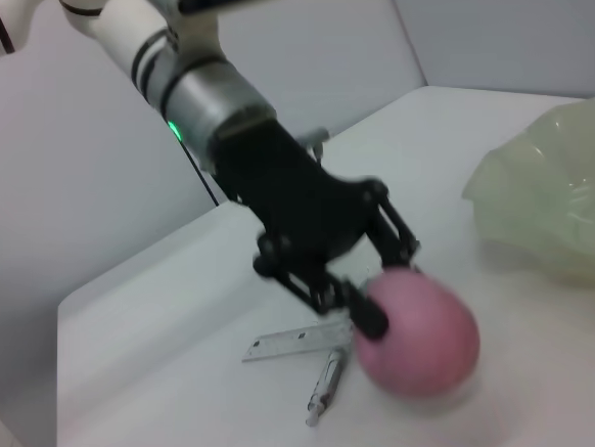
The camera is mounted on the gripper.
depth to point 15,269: 80.2 centimetres
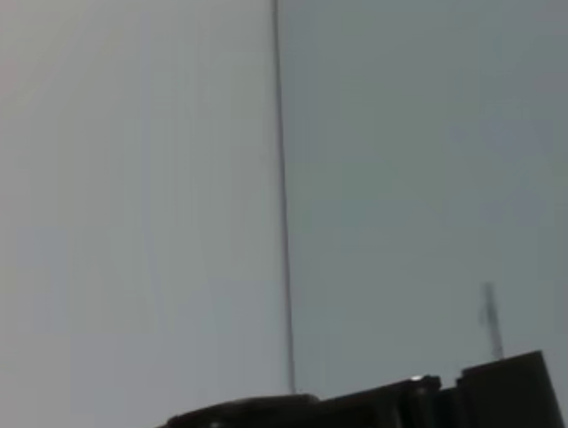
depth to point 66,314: 76.7 centimetres
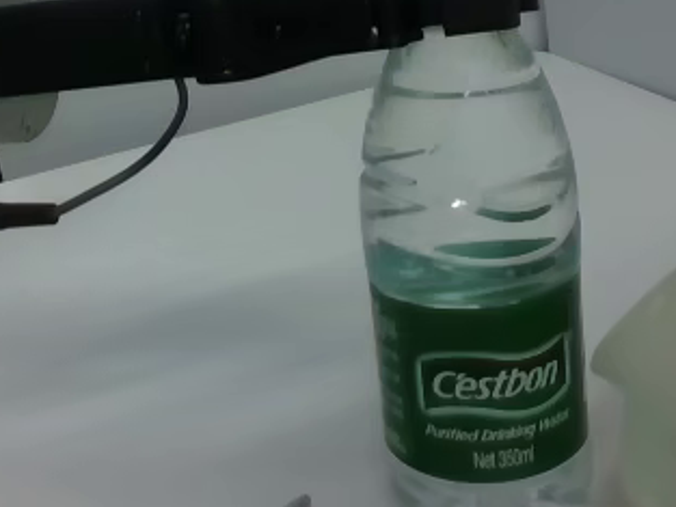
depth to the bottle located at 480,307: 34.6 centimetres
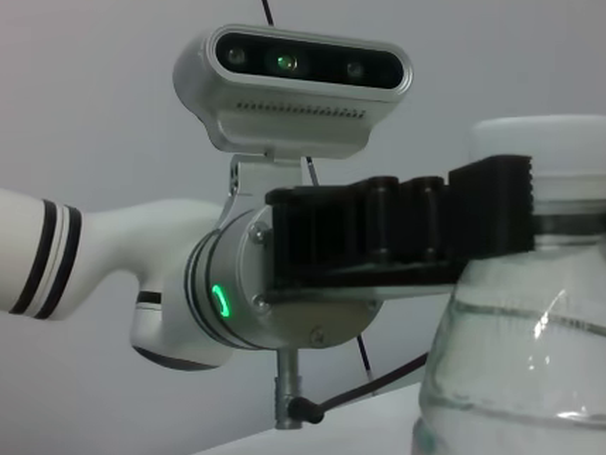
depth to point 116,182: 72.7 centimetres
